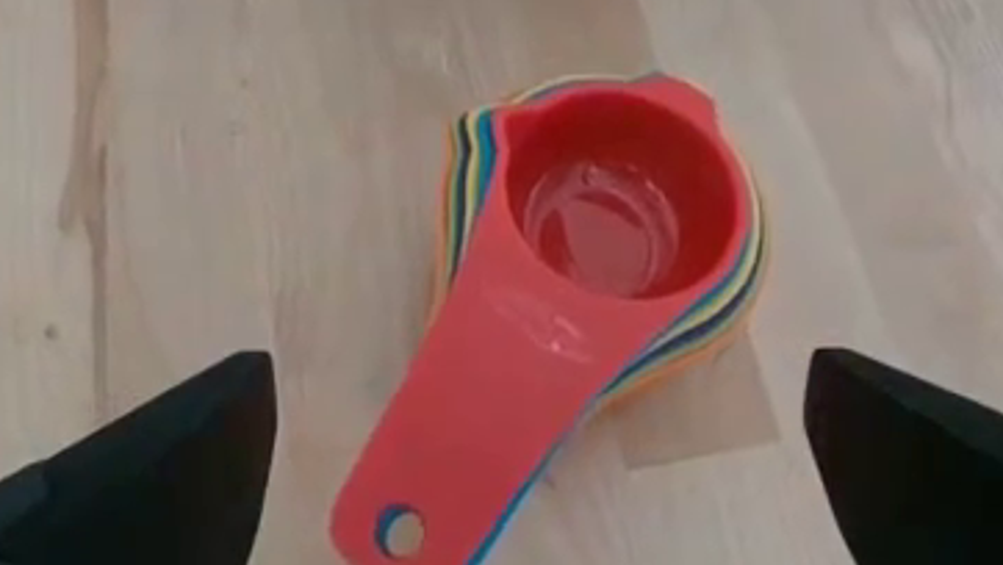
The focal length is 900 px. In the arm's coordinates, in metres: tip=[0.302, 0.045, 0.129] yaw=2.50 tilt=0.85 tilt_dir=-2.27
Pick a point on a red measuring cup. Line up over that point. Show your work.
Red measuring cup: pixel (616, 225)
Going straight down, the gripper lands at: (478, 511)
Offset right in the picture ≈ 0.038 m
Offset up in the picture ≈ 0.076 m
Picture right, in the arm's axes = (cos(yaw), sin(yaw)) = (cos(2.50), sin(2.50)) = (-0.801, 0.598)
Picture up, in the arm's axes = (-sin(yaw), cos(yaw)) = (-0.598, -0.801)
Move = offset right × picture right + offset up × picture up = 0.038 × (-0.801, 0.598) + 0.076 × (-0.598, -0.801) = (-0.076, -0.038) m
New position = tip + move = (0.302, 0.045) + (-0.076, -0.038) = (0.226, 0.007) m
Distance to move = √((-0.076)² + (-0.038)²) = 0.085 m
Lined up to begin with (within 0.02 m)? 0.085 ≥ 0.02, so no
